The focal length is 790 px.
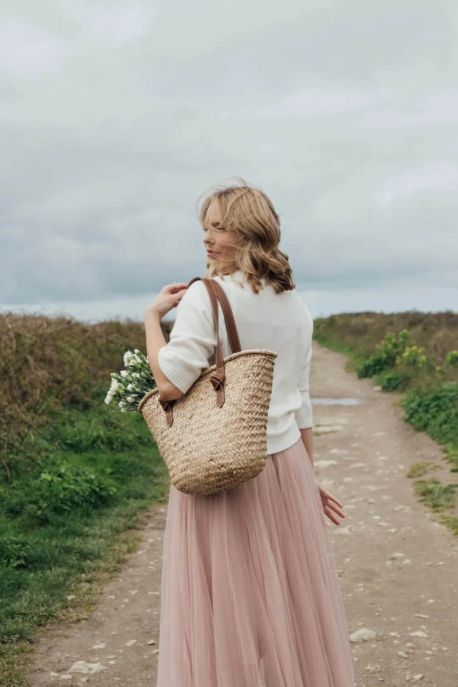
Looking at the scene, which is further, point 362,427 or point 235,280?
point 362,427

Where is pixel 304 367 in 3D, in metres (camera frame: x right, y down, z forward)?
(0.31, 0.10, 3.24)

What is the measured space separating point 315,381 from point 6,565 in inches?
576

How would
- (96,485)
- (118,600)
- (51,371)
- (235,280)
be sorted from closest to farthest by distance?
(235,280)
(118,600)
(96,485)
(51,371)

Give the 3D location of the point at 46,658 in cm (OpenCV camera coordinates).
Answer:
(-105, 182, 448)

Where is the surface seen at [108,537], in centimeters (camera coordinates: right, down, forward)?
(-104, 167, 672)

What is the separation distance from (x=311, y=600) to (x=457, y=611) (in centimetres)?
250

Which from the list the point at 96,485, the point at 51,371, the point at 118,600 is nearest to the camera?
the point at 118,600

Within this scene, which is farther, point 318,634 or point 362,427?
point 362,427

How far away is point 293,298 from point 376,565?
3748mm

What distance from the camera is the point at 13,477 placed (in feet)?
24.7

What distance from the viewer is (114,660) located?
454cm

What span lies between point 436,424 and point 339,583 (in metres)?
8.25

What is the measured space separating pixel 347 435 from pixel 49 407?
14.9 ft

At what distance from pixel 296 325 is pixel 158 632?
288 cm

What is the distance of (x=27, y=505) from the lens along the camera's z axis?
6.87 meters

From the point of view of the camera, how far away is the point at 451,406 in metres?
11.4

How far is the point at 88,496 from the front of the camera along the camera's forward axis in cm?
753

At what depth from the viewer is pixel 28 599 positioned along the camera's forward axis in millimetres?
5164

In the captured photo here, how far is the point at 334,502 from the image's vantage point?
3.56 meters

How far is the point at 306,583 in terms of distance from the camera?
3.08m

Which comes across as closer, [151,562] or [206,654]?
[206,654]

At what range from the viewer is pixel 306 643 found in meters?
3.04
